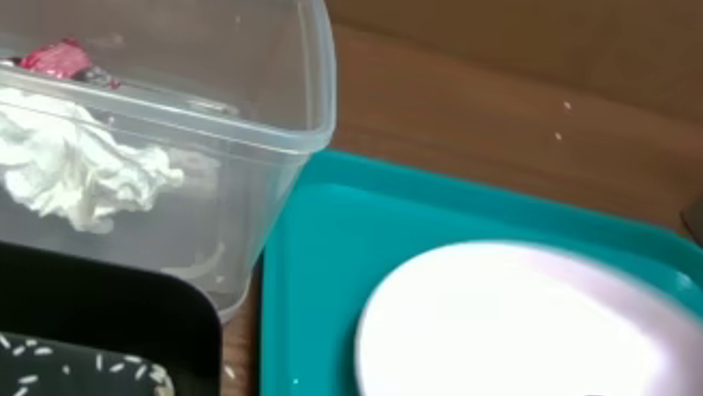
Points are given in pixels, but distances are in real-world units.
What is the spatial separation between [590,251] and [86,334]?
0.318 m

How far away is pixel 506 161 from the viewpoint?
52.4cm

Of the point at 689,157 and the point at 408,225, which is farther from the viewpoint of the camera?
the point at 689,157

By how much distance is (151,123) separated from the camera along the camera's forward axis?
23.6cm

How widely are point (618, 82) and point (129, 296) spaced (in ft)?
1.775

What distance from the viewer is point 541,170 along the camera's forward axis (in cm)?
53.1

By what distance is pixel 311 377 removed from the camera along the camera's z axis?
0.303m

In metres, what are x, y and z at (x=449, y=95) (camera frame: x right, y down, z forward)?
(0.075, -0.082, 0.574)

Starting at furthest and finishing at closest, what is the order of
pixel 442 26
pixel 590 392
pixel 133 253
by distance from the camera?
1. pixel 442 26
2. pixel 590 392
3. pixel 133 253

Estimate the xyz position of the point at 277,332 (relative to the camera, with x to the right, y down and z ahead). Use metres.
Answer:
(-0.033, 0.059, 0.306)

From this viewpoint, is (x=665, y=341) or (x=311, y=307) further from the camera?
(x=665, y=341)

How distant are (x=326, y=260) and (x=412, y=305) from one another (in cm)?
5.1

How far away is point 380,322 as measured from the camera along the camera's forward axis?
325 millimetres

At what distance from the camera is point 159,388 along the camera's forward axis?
268 mm

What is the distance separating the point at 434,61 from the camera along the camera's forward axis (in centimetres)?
61.7

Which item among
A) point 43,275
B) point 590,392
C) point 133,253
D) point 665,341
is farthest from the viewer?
point 665,341

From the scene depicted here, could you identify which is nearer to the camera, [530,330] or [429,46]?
[530,330]

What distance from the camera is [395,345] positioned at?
322 millimetres

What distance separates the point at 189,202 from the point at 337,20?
1.268 ft

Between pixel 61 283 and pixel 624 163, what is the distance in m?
0.468

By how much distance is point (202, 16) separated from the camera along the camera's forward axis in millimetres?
391

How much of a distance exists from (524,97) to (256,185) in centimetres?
41.2

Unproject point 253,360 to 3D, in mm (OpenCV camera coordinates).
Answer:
(-43, 70, 301)
